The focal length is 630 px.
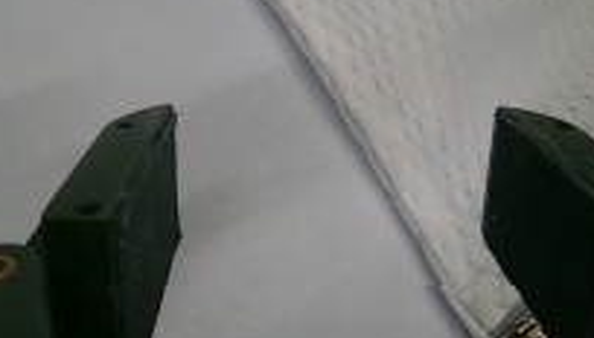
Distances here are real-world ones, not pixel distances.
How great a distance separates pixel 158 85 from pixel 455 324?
90 mm

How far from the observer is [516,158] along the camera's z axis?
0.322ft

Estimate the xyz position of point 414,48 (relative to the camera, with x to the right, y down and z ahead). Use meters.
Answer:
(0.032, -0.033, 0.170)

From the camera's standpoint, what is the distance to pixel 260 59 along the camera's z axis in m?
0.155

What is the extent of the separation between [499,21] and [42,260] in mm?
153

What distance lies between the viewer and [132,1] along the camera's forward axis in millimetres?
147

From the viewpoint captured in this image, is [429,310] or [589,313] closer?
[589,313]

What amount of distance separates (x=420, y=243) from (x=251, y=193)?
4.4cm

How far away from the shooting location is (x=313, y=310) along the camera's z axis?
142mm

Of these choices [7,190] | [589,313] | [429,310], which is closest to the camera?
[589,313]

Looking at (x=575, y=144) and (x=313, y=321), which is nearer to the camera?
(x=575, y=144)

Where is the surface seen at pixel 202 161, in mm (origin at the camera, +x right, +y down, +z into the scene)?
(-22, -2, 142)

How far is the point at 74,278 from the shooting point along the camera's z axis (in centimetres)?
7.2

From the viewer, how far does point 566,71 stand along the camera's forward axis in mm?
187

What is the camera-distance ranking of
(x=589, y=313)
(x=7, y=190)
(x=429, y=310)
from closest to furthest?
(x=589, y=313) < (x=7, y=190) < (x=429, y=310)

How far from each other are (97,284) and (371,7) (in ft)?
0.393

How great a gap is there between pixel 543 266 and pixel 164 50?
0.096 m

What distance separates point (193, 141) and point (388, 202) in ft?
0.163

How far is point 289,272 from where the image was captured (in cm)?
14.3

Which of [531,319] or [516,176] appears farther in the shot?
[531,319]

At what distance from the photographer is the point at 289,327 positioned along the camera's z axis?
0.139m

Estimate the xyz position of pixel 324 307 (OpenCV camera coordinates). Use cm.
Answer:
(0.6, 3.1, 14.3)

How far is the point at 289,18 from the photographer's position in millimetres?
159
